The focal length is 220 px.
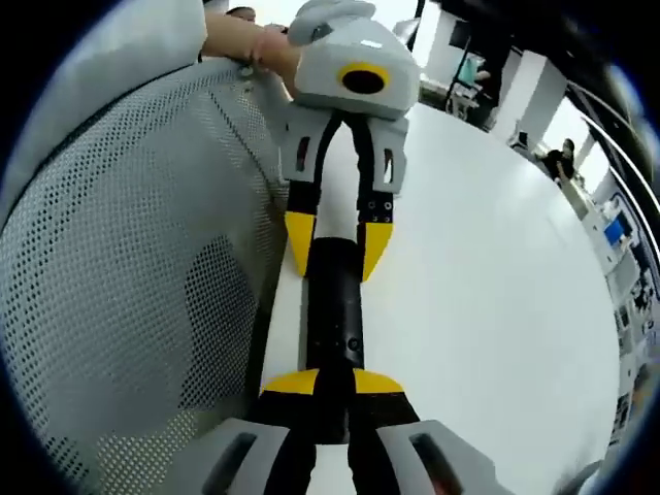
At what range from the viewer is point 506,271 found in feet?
0.684

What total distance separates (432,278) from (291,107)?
0.187 meters

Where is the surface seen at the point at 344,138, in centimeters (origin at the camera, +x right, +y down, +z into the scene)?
(2.1, -19.7, 30.4)

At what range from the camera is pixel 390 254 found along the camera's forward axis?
0.640ft

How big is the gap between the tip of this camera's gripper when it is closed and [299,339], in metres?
0.038

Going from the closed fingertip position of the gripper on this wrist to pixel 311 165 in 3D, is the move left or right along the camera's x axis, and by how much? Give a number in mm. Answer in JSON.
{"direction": "left", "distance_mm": 25}

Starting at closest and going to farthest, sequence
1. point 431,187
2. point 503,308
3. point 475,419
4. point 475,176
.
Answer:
point 475,419, point 503,308, point 431,187, point 475,176

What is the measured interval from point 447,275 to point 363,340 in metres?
0.108

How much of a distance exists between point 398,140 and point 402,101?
0.036 metres

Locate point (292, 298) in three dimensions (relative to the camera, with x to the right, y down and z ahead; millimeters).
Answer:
(-30, 27, 160)

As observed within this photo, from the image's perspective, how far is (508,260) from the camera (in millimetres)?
219

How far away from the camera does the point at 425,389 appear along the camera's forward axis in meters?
0.135

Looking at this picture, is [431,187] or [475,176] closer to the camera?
[431,187]

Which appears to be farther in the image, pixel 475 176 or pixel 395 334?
pixel 475 176

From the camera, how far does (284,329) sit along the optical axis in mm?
147

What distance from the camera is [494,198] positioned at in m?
0.294

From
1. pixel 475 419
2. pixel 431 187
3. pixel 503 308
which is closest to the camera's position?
pixel 475 419

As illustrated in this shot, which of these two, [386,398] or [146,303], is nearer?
[386,398]

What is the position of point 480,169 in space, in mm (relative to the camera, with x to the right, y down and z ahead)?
(310, -195, 346)

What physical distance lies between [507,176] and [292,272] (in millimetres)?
557

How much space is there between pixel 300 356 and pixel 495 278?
0.734 feet

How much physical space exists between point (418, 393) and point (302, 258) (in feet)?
0.451

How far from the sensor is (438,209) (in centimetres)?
24.2

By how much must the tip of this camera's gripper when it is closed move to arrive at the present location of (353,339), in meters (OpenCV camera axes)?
(0.003, -0.003, 0.012)

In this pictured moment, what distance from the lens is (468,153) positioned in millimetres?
384

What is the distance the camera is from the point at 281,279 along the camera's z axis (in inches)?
6.55

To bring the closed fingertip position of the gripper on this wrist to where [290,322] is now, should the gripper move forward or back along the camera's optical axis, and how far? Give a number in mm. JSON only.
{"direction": "forward", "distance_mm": 23}
